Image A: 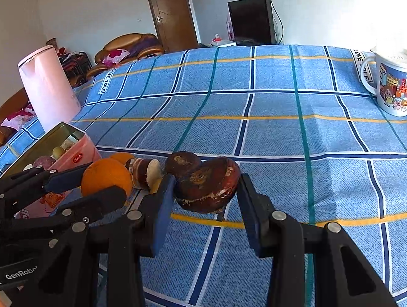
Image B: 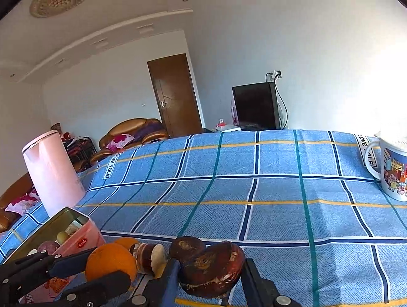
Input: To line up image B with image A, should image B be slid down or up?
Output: up
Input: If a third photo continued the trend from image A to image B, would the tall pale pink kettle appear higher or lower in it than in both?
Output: lower
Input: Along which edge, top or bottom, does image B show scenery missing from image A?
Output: top
